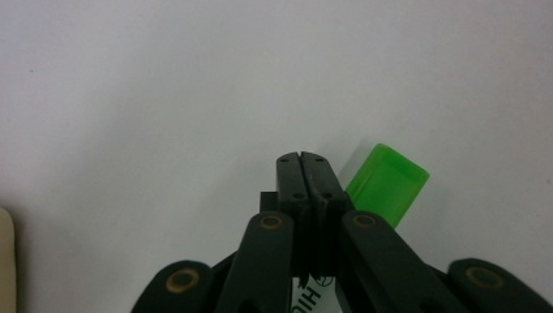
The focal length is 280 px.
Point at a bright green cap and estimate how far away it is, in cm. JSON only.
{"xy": [386, 184], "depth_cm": 11.1}
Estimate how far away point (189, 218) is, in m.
0.132
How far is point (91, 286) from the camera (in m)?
0.133
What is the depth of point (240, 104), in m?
0.136
